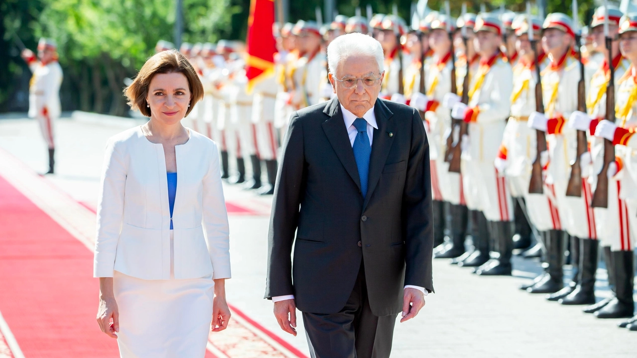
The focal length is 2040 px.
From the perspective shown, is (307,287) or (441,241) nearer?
(307,287)

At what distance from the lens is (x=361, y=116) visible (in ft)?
24.4

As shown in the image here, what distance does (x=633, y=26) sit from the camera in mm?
12844

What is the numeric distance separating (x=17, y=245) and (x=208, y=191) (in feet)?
38.1

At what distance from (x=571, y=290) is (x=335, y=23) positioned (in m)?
8.65

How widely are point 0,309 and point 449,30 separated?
6.29m

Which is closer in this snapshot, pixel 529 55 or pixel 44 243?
pixel 529 55

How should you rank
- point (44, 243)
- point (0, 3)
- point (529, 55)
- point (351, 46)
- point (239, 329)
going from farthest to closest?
point (0, 3)
point (44, 243)
point (529, 55)
point (239, 329)
point (351, 46)

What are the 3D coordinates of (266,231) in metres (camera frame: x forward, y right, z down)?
(21.14, -0.53, 0.55)

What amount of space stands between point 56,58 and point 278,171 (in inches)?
994

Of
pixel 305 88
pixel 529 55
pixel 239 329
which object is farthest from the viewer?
pixel 305 88

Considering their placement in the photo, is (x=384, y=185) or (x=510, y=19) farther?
(x=510, y=19)

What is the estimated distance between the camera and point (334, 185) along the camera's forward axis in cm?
730

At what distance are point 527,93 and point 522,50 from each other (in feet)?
1.34

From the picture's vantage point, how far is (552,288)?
15195 mm

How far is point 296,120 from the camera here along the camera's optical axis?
7.47m

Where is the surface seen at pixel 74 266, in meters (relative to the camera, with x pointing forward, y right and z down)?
(16.80, -2.00, 0.72)

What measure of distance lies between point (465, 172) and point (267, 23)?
13.5 metres

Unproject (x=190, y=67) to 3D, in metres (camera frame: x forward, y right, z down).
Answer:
(7.70, -0.48, -0.42)

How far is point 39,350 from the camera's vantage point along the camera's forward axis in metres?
11.3

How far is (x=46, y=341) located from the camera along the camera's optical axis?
1173cm

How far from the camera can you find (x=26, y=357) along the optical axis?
1104 centimetres

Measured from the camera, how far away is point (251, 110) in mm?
30125
